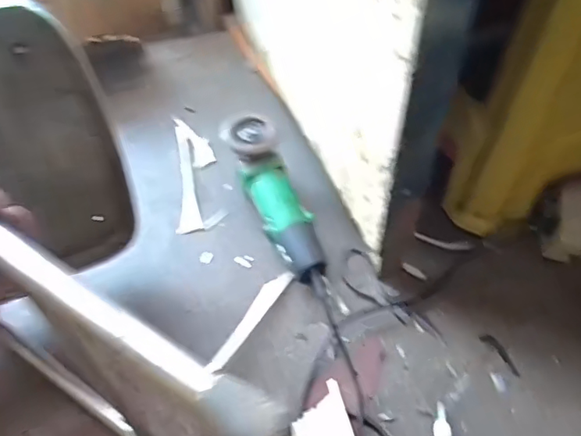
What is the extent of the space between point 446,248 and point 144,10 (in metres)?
0.874

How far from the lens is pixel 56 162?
1.940 ft

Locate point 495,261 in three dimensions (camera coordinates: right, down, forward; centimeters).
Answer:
(27.5, 5.8, 73.8)

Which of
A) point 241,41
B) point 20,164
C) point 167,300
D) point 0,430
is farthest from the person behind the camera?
point 241,41

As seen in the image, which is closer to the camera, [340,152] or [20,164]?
[20,164]

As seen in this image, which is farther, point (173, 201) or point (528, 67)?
point (173, 201)

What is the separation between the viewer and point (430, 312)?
72.4 centimetres

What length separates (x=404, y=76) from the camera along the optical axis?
0.505m

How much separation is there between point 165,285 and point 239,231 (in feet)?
0.439

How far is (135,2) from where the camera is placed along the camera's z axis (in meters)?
1.205

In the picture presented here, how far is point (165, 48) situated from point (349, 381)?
2.500 ft

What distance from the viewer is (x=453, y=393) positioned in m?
0.660

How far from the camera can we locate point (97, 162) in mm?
641

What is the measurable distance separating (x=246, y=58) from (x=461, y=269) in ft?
1.844

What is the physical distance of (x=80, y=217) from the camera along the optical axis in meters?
0.678

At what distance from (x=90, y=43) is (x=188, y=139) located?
0.226 m

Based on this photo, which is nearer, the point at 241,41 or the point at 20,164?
the point at 20,164

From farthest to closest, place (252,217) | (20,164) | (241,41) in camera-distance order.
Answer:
(241,41)
(252,217)
(20,164)

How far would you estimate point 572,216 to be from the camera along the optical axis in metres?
0.750

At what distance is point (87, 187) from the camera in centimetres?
65.8

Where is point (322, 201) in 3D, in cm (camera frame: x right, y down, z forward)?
(4.8, -2.5, 83.0)

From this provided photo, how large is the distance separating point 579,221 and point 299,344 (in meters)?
0.414

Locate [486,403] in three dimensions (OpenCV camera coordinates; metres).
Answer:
(0.237, 0.224, 0.659)
